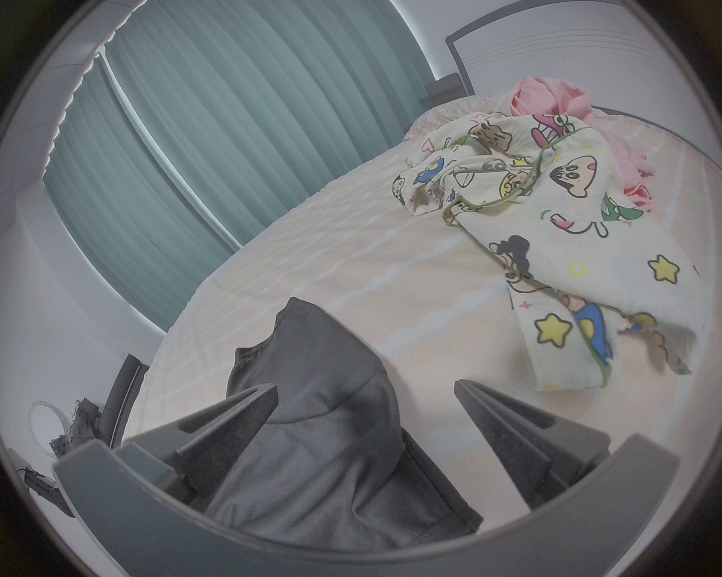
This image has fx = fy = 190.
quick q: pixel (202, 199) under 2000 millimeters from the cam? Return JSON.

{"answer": true}

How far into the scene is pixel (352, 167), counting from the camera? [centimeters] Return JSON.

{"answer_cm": 115.9}

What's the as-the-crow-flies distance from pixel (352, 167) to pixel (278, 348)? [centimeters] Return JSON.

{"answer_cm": 129.5}

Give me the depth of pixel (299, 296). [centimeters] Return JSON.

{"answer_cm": 26.9}

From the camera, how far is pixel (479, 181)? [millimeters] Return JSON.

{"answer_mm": 155}

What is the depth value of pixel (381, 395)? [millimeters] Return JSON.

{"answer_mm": 109}

